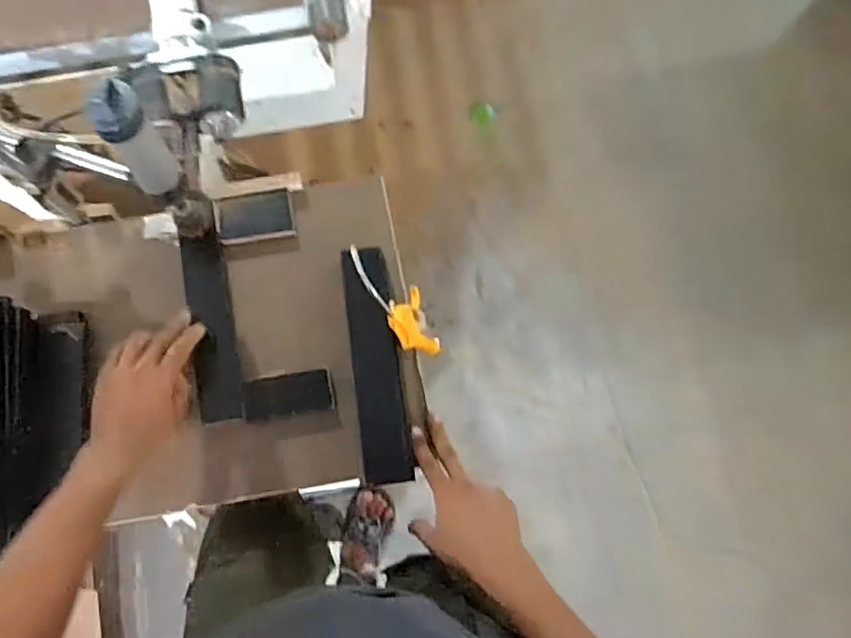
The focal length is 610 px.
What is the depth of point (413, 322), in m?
0.746
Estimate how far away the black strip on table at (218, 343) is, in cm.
78.9
